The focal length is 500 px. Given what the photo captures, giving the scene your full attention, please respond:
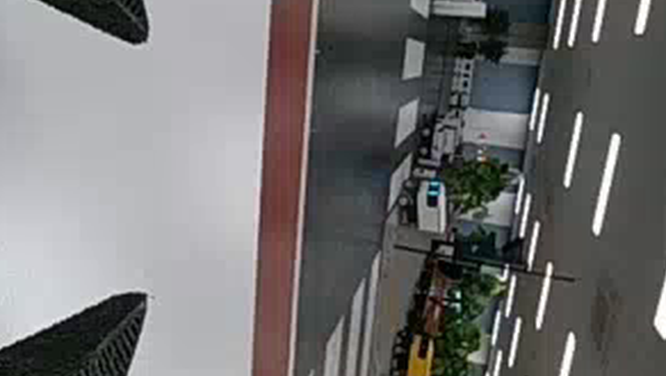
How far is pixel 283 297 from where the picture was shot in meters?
3.50

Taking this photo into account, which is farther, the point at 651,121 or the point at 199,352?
the point at 651,121

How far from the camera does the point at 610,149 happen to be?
19.619 feet

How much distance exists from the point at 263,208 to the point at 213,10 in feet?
8.34

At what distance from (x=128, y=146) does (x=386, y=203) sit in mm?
6579

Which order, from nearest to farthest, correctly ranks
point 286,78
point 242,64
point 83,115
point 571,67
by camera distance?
point 83,115, point 242,64, point 286,78, point 571,67

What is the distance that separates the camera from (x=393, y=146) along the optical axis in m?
6.65

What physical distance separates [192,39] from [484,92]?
1422.1 centimetres

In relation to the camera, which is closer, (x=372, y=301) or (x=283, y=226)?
(x=283, y=226)

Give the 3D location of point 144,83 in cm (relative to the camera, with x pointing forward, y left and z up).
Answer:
(38.5, 14.7, 8.2)

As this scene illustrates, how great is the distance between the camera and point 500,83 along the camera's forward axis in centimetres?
1354.5

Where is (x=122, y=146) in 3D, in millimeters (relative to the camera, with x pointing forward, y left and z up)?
(376, 160, 31)

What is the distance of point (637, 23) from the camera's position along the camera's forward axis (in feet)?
18.36

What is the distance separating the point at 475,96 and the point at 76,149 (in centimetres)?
1433.9

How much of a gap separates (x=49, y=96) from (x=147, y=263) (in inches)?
6.98

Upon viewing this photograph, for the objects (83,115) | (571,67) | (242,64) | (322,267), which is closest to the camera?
(83,115)

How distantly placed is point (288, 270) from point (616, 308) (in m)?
3.66

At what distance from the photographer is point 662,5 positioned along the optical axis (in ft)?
15.97

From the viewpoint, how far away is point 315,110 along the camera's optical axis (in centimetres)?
354.4

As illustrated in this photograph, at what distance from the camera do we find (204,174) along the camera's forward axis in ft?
1.61

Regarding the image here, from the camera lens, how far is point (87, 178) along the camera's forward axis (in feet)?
1.15

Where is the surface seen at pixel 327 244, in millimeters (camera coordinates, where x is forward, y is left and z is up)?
(4323, 47, -491)

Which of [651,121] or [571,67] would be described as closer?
[651,121]
